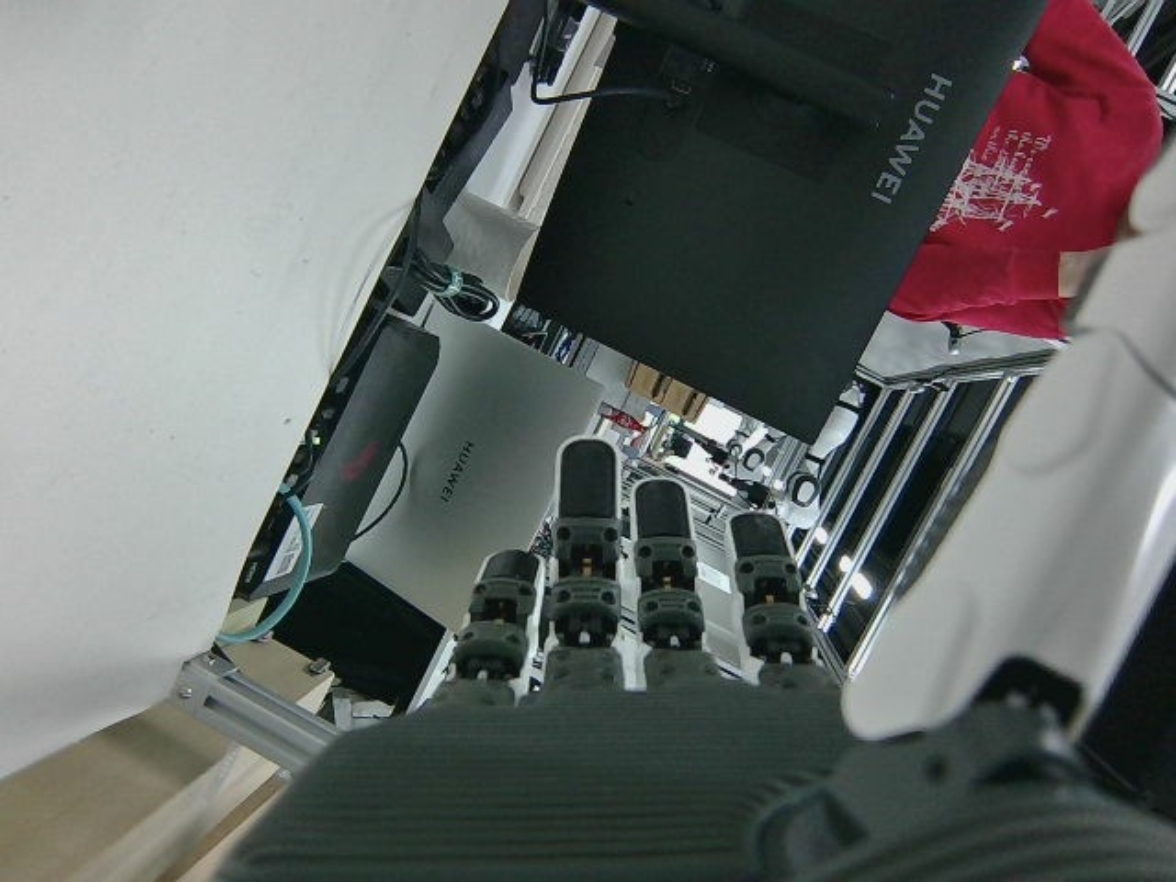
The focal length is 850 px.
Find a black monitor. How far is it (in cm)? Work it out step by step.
Location: (770, 204)
Opposite edges: (605, 68), (928, 222)
Apparent size = sqrt((928 - 605)**2 + (222 - 68)**2) = 358 px
True size ~ 30.4 cm
Depth = focal length * true size / apparent size = 850 * 30.4 / 358 = 72.2 cm
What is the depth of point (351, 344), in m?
0.65
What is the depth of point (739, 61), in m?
0.64
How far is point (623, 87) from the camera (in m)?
0.74
